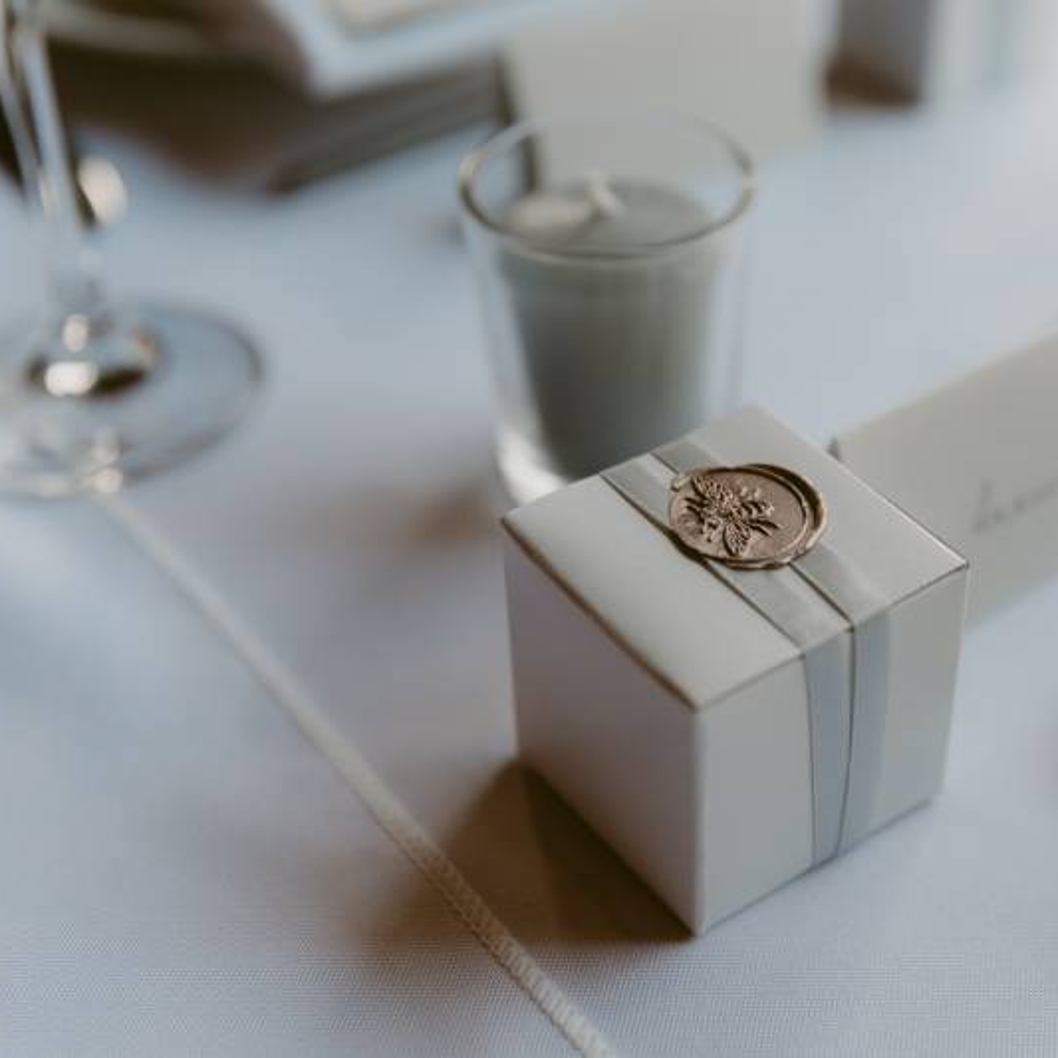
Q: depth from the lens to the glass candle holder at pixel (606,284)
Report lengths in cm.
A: Approximately 39.9 cm.
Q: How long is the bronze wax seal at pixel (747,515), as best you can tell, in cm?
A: About 2.3 cm, I think.
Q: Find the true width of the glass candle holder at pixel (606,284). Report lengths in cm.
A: About 4.7 cm.
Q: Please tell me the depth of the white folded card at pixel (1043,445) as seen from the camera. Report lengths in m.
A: 0.399 m.
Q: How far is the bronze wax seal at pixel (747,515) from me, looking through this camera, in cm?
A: 34.6 cm or so.
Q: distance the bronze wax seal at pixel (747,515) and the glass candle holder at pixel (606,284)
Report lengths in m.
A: roughly 0.071 m
